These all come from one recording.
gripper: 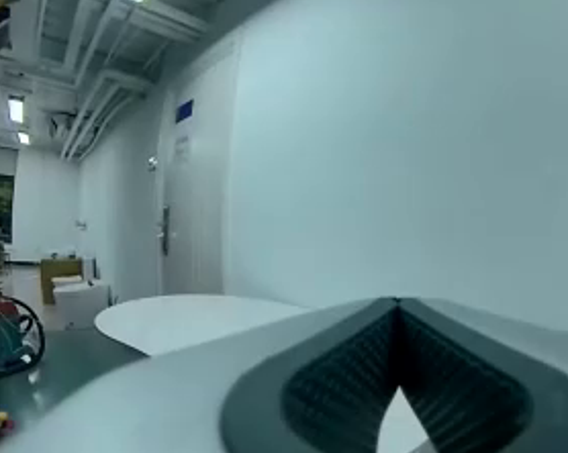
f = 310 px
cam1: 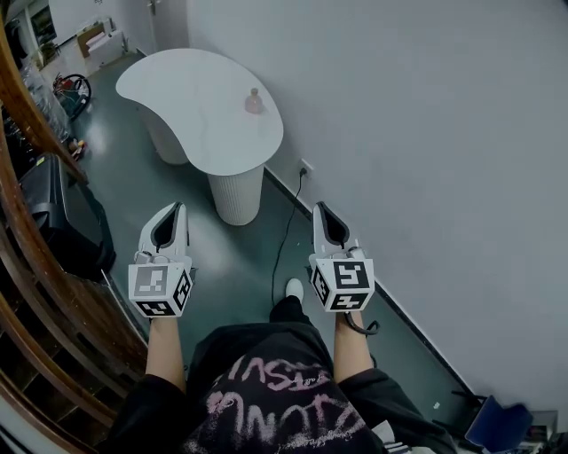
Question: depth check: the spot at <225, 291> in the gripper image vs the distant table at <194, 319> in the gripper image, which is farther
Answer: spot at <225, 291> in the gripper image

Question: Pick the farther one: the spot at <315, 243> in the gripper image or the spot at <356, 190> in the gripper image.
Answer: spot at <315, 243> in the gripper image

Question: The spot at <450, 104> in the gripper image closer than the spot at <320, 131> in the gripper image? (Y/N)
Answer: Y

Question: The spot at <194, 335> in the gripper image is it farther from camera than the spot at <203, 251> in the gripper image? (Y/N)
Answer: N

